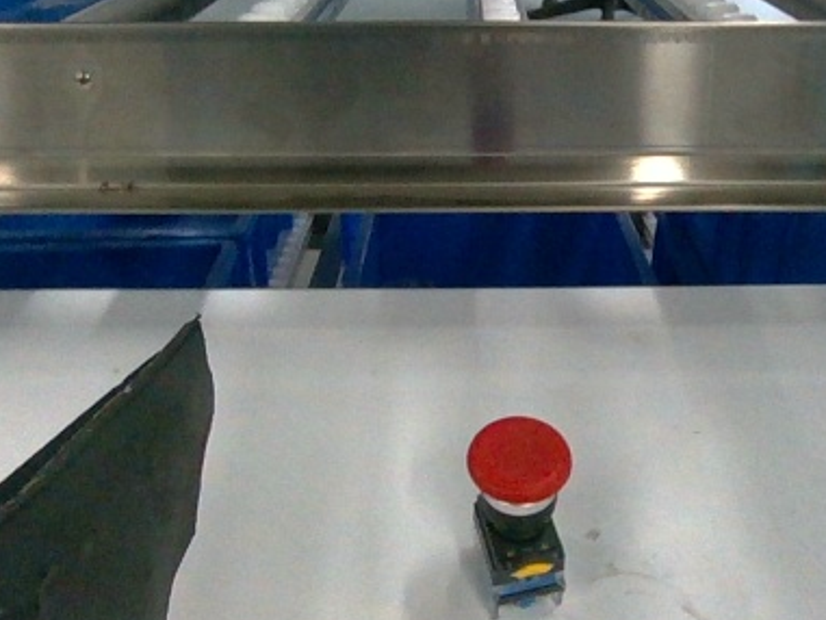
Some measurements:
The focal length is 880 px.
* **Euclidean the glossy red button cap at pixel (x=517, y=456)–the deep blue container at pixel (x=536, y=237):** 89.5 centimeters.
* **width of the glossy red button cap at pixel (x=517, y=456):** 3.7 centimeters.
* **the glossy red button cap at pixel (x=517, y=456) compared to the deep blue container at pixel (x=536, y=237), nearer:** The glossy red button cap.
